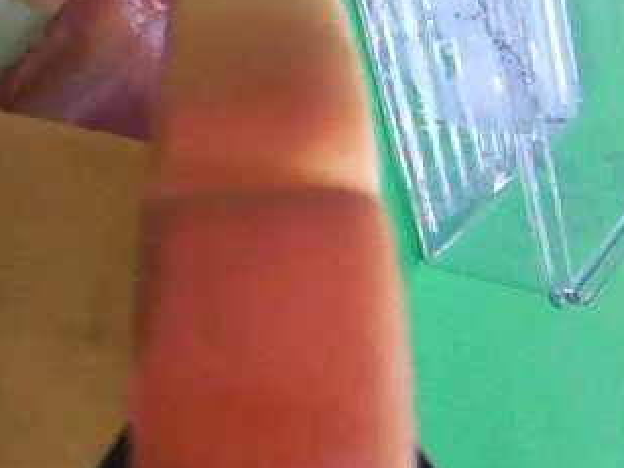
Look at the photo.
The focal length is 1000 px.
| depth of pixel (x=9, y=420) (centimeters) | 15.5 |
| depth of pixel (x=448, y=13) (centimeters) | 27.0 |
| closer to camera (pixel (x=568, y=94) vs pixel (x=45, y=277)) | pixel (x=45, y=277) |
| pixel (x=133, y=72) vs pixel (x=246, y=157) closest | pixel (x=246, y=157) |
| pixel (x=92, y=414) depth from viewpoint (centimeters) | 16.8 |
